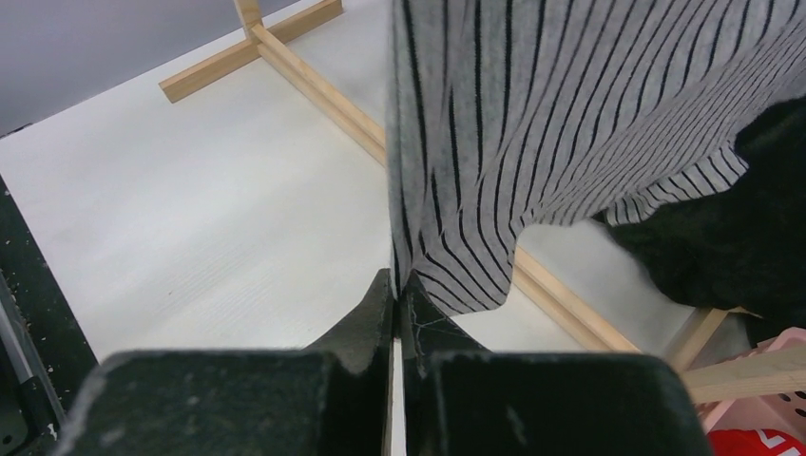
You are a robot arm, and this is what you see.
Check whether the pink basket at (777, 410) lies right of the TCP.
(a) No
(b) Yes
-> b
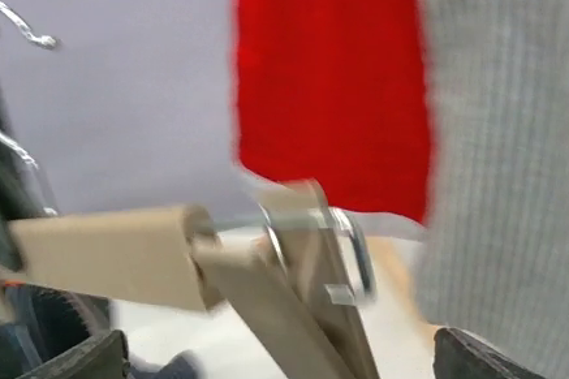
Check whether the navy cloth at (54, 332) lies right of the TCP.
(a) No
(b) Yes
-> a
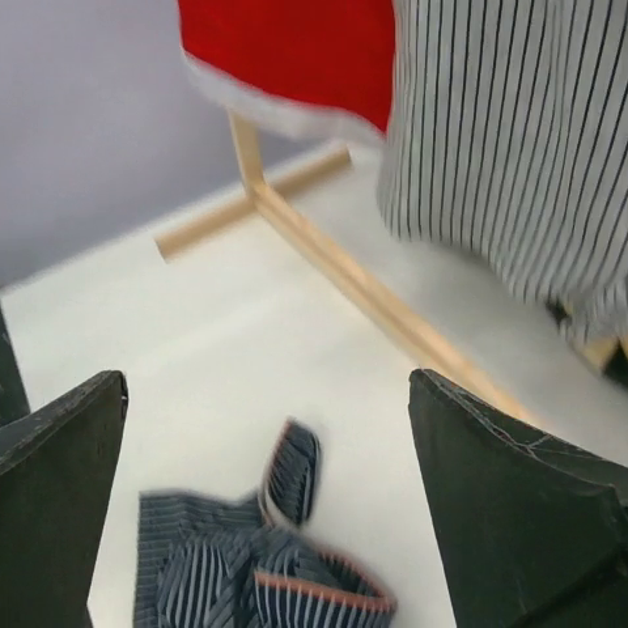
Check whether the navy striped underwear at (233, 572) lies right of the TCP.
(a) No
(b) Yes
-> a
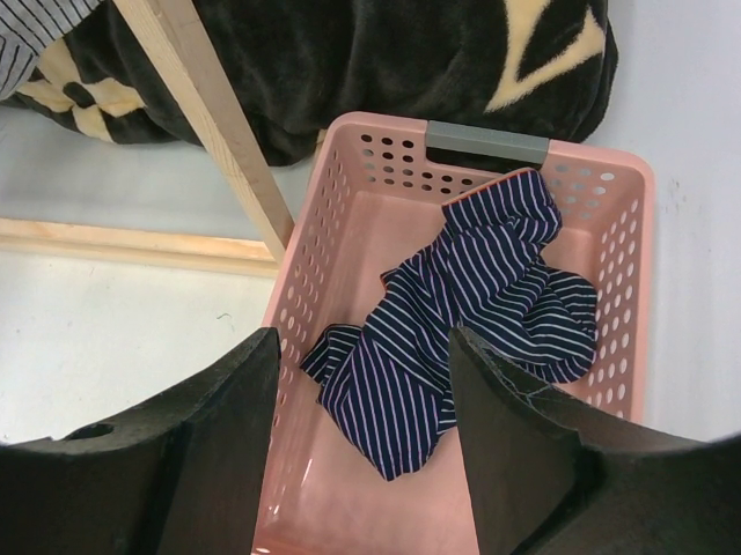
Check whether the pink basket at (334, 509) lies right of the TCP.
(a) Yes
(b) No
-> b
